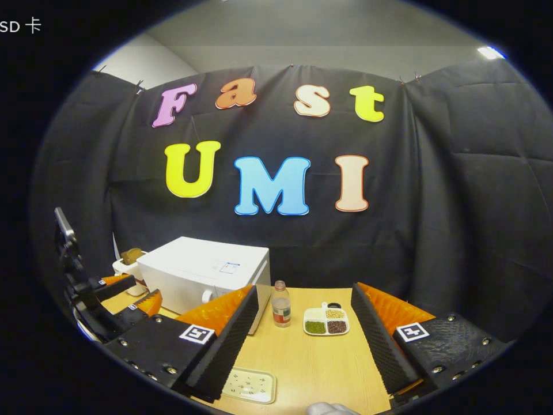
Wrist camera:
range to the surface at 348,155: 79.5 centimetres.
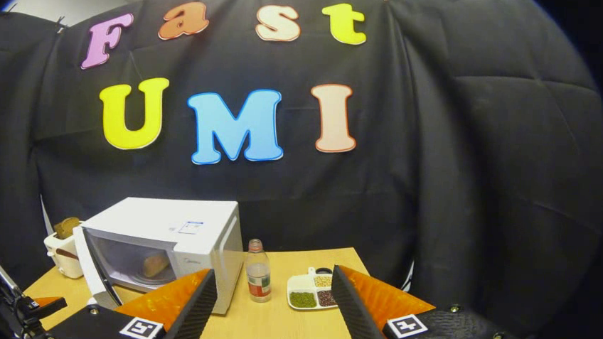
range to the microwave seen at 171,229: 44.7 centimetres.
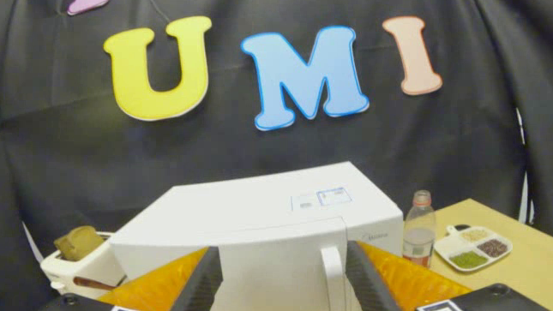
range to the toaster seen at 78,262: 43.5 centimetres.
